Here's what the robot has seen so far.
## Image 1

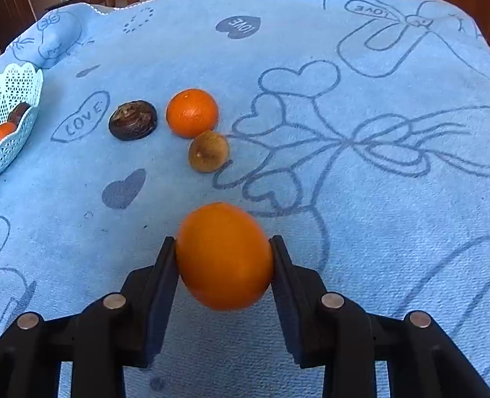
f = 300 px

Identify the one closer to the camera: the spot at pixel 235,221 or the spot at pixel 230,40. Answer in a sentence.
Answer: Of the spot at pixel 235,221 and the spot at pixel 230,40, the shallower in depth is the spot at pixel 235,221.
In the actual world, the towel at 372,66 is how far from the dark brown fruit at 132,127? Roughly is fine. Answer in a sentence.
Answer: The direct distance between the towel at 372,66 and the dark brown fruit at 132,127 works out to 226mm.
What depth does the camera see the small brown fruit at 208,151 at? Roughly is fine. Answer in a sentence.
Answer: In camera coordinates, the small brown fruit at 208,151 has a depth of 187mm.
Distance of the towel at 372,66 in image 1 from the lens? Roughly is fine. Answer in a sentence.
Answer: Relative to the camera, the towel at 372,66 in image 1 sits at a depth of 247mm.
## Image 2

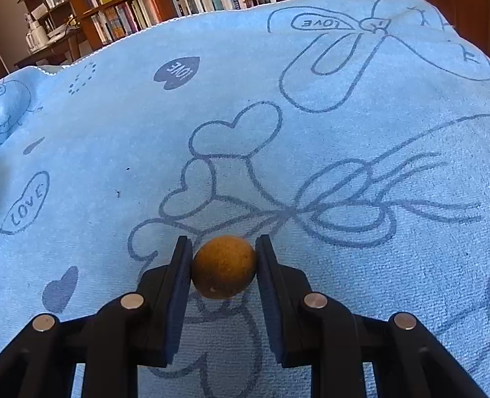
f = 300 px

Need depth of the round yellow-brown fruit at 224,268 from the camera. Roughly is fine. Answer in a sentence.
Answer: Along the camera's viewing axis, the round yellow-brown fruit at 224,268 is 111mm out.
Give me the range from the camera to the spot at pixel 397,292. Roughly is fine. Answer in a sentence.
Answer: The spot at pixel 397,292 has a depth from the camera of 125mm.
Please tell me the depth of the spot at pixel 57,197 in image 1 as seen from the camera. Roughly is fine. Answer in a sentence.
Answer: The camera's distance to the spot at pixel 57,197 in image 1 comes out to 202mm.
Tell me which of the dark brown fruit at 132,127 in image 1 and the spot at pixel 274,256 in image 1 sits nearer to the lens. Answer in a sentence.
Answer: Comparing the dark brown fruit at 132,127 in image 1 and the spot at pixel 274,256 in image 1, the smaller distance from the camera belongs to the spot at pixel 274,256 in image 1.
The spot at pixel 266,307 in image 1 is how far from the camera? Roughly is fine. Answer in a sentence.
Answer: The spot at pixel 266,307 in image 1 appears at a camera distance of 138mm.
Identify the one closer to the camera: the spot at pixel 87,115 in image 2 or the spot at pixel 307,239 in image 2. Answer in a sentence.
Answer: Checking the spot at pixel 87,115 in image 2 against the spot at pixel 307,239 in image 2, the one with less depth is the spot at pixel 307,239 in image 2.
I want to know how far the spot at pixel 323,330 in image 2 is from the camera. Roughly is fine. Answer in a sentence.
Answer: The scene depth at the spot at pixel 323,330 in image 2 is 71mm.
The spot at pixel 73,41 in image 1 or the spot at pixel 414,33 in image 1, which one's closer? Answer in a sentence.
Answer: Of the spot at pixel 414,33 in image 1 and the spot at pixel 73,41 in image 1, the shallower in depth is the spot at pixel 414,33 in image 1.
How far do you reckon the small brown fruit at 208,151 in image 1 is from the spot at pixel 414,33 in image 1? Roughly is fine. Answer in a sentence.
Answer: Measured point to point, the small brown fruit at 208,151 in image 1 and the spot at pixel 414,33 in image 1 are 282mm apart.
